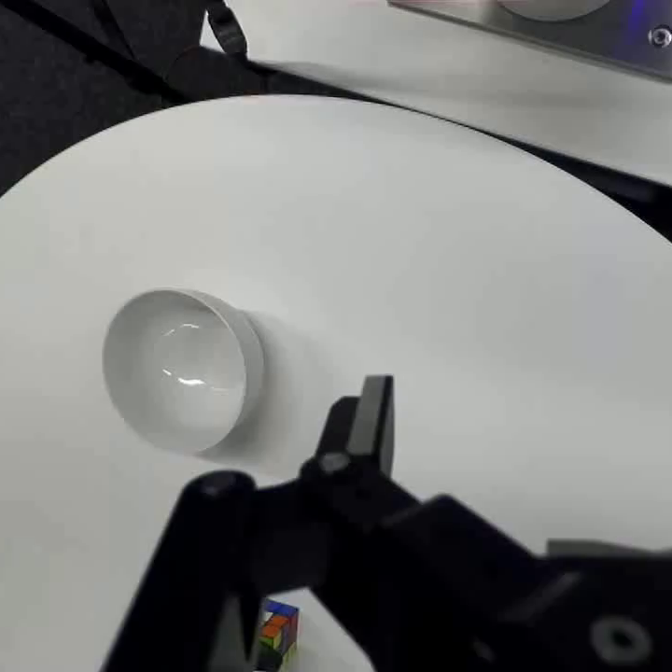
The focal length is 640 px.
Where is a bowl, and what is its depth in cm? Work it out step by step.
Position in the image: (182, 353)
Edges: (103, 350), (259, 389)
Size in pixels = √((259 - 103)² + (389 - 350)²) = 161 px
Physical size ≈ 15.3 cm
Distance from the camera = focal length × physical size / size in pixels = 640 × 15.3 / 161 = 60.8 cm
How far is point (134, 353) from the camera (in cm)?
61.6
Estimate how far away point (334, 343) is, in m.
0.613
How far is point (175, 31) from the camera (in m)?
1.496
